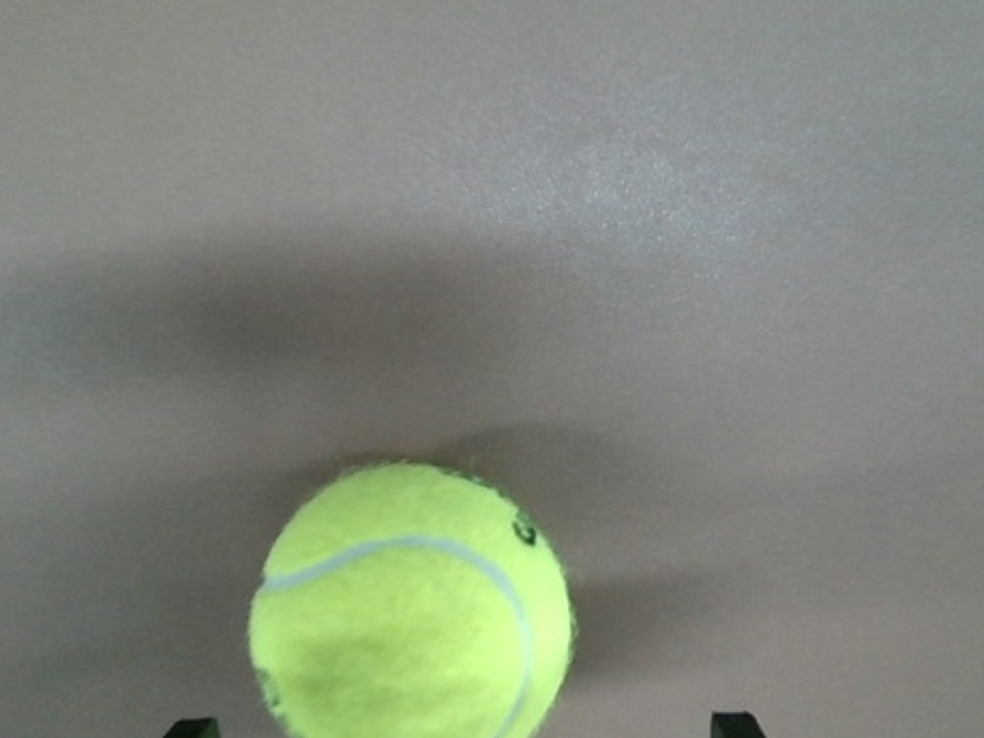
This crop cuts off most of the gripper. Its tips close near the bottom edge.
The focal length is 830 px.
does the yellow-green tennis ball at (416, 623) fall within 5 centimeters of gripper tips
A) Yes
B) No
A
